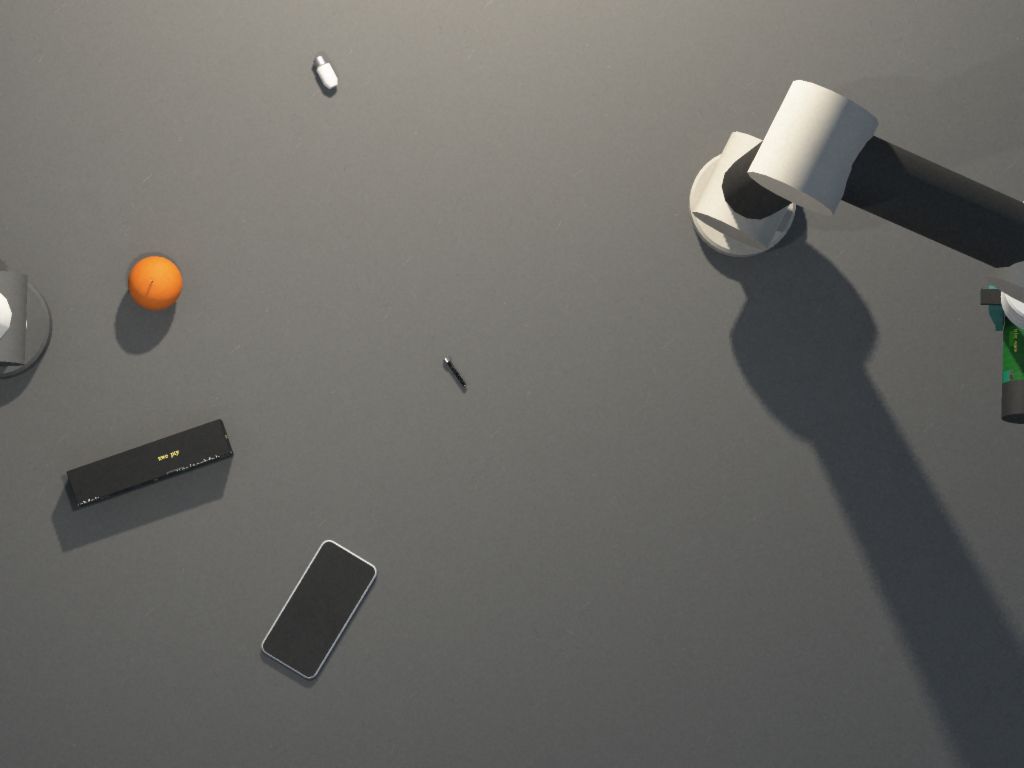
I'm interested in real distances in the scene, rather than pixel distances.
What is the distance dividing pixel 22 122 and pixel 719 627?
1.066 metres

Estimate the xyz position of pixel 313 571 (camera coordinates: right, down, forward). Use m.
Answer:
(-0.244, 0.230, 3.933)

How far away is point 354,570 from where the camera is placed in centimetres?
393.3

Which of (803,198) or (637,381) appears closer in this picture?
(803,198)

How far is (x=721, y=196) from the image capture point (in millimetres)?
3790

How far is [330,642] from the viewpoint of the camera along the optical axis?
12.886 ft

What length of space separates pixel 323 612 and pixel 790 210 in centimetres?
75.7

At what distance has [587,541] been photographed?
3.944 metres

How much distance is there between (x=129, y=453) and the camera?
391.1 cm

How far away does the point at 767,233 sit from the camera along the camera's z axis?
3801 mm

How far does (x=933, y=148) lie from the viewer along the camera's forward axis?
397.6cm

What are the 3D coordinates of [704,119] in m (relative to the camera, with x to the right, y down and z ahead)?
(0.239, -0.328, 3.978)

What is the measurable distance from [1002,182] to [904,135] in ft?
0.442

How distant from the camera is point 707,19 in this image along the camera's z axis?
13.079 feet

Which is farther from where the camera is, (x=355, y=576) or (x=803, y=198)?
(x=355, y=576)

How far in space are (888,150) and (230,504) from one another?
1.031m
